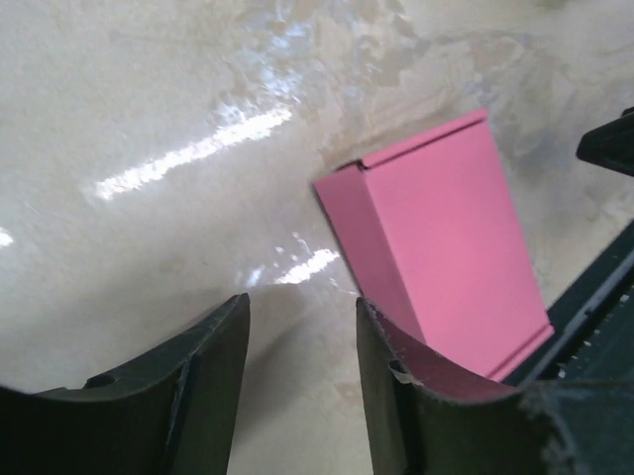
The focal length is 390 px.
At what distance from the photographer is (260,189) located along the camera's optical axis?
16.6 cm

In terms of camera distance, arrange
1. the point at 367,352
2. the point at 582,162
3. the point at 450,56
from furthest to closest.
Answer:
1. the point at 582,162
2. the point at 450,56
3. the point at 367,352

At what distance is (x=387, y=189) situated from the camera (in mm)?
165

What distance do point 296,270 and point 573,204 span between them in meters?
0.212

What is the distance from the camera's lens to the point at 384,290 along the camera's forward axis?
176 mm

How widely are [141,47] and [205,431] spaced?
139 mm

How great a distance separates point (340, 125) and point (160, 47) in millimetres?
82

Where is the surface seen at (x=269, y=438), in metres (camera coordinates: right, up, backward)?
(-0.023, -0.085, -0.165)

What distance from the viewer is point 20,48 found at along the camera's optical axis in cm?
13.0

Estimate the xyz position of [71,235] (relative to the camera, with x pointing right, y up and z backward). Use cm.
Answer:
(-8.9, 0.2, -13.5)

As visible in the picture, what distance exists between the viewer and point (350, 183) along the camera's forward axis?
0.541 feet

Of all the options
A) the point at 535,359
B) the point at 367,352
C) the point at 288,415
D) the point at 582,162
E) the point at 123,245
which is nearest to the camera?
the point at 367,352

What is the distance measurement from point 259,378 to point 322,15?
16.9 centimetres

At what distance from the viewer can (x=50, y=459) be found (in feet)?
0.142

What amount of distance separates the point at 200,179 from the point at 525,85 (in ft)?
0.708

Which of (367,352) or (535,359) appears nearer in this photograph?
(367,352)

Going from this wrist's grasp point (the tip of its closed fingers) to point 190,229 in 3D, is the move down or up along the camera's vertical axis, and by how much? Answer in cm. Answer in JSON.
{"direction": "up", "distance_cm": 2.9}

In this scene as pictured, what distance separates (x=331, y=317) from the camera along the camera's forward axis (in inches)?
7.08

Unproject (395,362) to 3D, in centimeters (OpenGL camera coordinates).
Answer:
(1.6, -2.7, -8.5)

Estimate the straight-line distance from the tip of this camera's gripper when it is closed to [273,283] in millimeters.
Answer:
24

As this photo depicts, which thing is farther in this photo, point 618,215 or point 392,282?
point 618,215

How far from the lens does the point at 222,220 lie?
0.520ft

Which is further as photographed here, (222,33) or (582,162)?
(582,162)

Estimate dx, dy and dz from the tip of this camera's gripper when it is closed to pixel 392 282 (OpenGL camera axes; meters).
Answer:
(0.039, 0.006, -0.023)

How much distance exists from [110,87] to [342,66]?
0.102 metres

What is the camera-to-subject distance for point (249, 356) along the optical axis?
0.532ft

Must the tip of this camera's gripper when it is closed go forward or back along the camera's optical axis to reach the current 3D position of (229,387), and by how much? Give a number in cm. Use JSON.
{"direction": "back", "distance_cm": 3.5}
